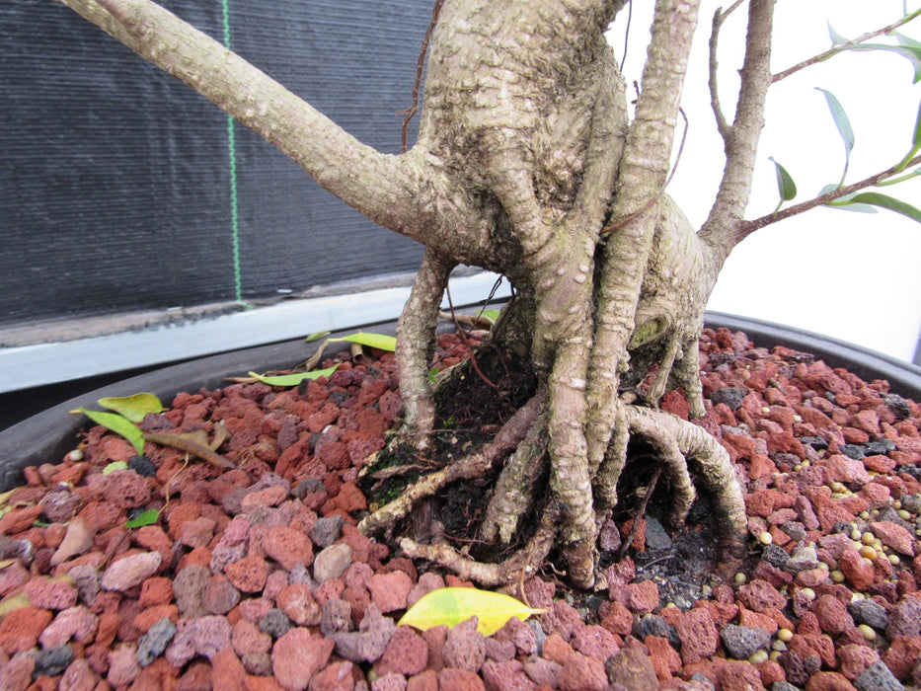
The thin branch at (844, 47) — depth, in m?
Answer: 0.392
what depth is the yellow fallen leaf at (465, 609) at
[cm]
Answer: 30.7
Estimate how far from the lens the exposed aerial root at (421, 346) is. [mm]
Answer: 385
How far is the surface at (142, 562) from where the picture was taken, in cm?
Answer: 32.3
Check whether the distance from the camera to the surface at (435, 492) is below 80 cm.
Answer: yes
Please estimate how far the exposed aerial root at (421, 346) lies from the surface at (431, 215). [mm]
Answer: 81
